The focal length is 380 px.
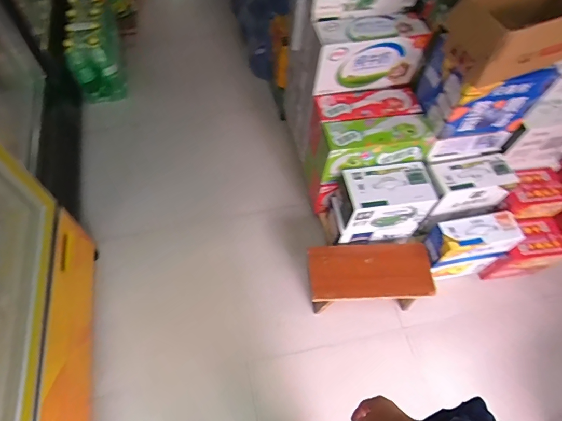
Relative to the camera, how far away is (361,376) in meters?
1.449

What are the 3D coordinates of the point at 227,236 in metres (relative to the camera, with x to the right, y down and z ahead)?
(-0.248, 0.118, 1.720)

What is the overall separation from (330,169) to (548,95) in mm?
729

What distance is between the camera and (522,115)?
1248 millimetres

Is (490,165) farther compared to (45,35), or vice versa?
(45,35)

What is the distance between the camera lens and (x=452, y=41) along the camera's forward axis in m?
1.098

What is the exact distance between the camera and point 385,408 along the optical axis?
681 millimetres

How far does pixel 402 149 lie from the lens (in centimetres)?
133.3

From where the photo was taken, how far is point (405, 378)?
1460 mm

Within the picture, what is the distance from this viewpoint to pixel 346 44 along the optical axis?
1.207 m

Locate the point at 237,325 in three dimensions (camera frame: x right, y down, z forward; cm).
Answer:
(-17.1, 45.6, 148.8)

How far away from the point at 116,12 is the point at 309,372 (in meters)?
2.065

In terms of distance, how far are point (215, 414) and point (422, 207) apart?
1.046m

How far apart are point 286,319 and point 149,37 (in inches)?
84.82

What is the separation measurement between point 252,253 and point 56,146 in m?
0.921

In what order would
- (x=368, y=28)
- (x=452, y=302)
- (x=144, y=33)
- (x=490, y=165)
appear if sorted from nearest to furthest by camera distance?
(x=368, y=28) → (x=490, y=165) → (x=452, y=302) → (x=144, y=33)

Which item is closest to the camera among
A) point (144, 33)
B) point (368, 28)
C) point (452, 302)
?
point (368, 28)

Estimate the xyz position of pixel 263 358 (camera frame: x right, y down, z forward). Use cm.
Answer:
(-6.7, 57.0, 145.6)

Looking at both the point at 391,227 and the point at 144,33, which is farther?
the point at 144,33

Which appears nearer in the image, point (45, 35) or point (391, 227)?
point (391, 227)

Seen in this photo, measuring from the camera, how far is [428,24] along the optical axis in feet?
4.207

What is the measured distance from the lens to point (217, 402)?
1373 millimetres

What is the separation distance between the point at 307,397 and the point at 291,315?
301mm
